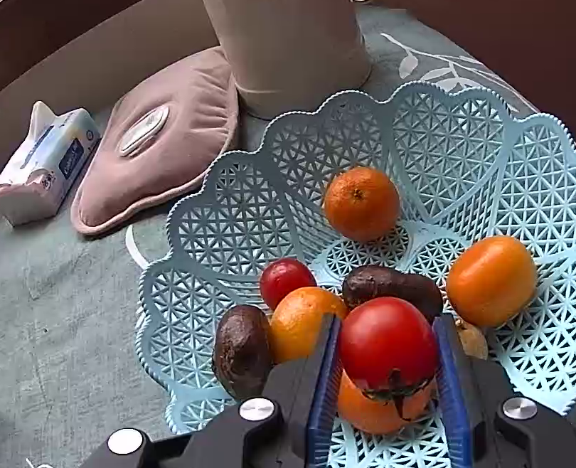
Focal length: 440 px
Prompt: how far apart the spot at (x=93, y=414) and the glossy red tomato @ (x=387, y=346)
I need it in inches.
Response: 8.3

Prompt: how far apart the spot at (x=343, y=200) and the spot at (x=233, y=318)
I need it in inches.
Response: 3.4

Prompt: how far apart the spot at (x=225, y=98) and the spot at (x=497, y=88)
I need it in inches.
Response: 9.1

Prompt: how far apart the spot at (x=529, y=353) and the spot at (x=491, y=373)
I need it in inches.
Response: 3.4

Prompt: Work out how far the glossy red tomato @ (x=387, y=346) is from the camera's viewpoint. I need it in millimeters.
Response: 102

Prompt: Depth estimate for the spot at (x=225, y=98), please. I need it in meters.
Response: 0.377

